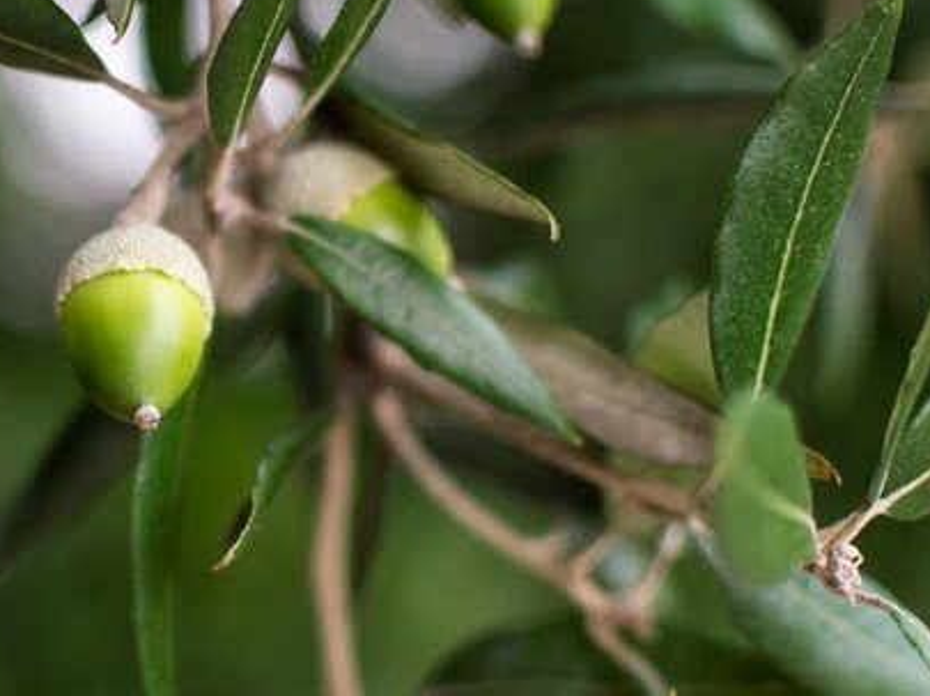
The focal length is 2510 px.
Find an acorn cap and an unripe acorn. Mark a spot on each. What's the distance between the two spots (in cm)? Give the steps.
Acorn cap: pixel (136, 258), depth ≈ 26.7 cm
Unripe acorn: pixel (134, 320), depth ≈ 26.3 cm
Offset in the image plane ≈ 0.7 cm
Depth offset = 26.7 - 26.3 = 0.4 cm
Total distance = √(offset in the image plane² + depth offset²) = √(0.7² + 0.4²) = 0.8 cm
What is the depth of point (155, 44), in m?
0.367
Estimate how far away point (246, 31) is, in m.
0.260
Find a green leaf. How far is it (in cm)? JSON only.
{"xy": [793, 198], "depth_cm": 26.4}
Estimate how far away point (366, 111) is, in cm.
29.4
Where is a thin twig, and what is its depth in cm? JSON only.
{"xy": [529, 435], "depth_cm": 32.0}
